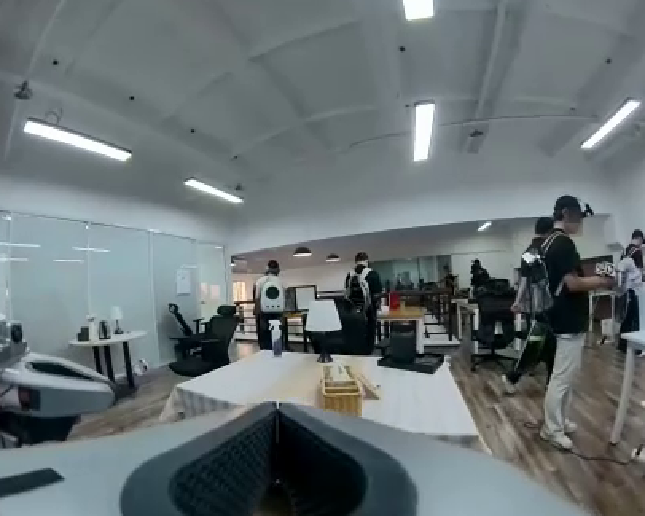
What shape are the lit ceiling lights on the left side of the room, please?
They are long, narrow rectangles.
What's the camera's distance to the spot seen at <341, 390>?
0.75 m.
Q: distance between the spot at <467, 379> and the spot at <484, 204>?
2.89 m.
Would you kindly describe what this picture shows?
It shows a wide-angle view of a bright indoor workspace with tables, office chairs, glass panels and several people standing around, some wearing backpacks.
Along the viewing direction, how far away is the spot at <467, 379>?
2.46 m.
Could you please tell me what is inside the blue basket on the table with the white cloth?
The basket on that table is actually yellow rather than blue, and it seems to hold some light-colored items.
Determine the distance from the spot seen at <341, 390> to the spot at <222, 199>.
5.58 m.
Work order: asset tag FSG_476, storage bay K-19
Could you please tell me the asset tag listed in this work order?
The asset tag listed is FSG_476.
